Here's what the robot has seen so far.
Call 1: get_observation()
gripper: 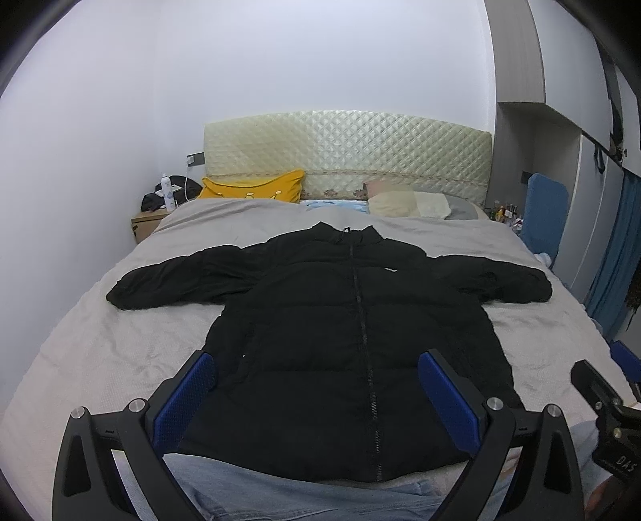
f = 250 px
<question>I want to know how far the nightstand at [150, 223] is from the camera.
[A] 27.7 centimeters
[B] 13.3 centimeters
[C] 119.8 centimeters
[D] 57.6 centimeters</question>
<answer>[C]</answer>
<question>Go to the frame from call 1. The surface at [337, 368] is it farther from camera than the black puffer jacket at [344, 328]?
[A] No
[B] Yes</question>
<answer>[A]</answer>
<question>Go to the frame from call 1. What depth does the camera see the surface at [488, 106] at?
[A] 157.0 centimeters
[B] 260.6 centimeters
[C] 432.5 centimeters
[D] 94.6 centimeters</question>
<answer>[D]</answer>
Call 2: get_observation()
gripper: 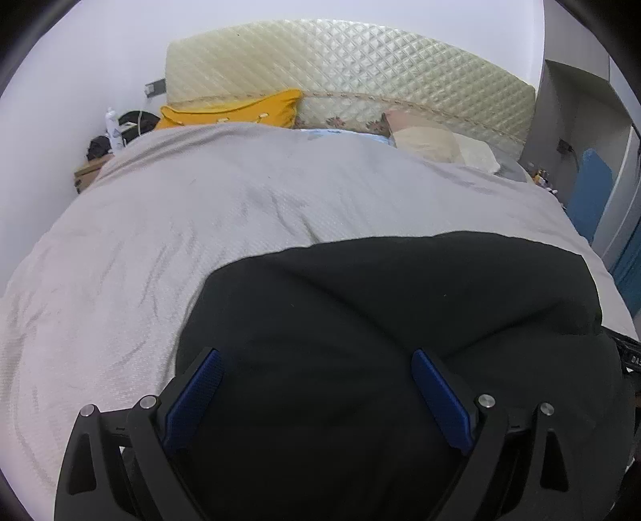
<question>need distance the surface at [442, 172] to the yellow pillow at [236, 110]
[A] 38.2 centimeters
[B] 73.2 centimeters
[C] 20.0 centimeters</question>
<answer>[B]</answer>
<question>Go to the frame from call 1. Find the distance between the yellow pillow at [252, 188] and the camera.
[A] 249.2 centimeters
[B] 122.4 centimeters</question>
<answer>[B]</answer>
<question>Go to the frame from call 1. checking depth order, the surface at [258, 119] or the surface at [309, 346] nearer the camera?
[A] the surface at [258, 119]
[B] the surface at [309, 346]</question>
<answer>[B]</answer>
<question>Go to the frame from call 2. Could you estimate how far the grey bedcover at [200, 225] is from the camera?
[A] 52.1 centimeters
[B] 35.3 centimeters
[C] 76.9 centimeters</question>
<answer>[B]</answer>
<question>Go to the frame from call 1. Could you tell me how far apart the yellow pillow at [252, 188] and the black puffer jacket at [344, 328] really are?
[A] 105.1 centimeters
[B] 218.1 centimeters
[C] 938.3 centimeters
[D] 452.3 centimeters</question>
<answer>[A]</answer>
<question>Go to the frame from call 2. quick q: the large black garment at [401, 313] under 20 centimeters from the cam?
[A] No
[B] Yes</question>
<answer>[B]</answer>
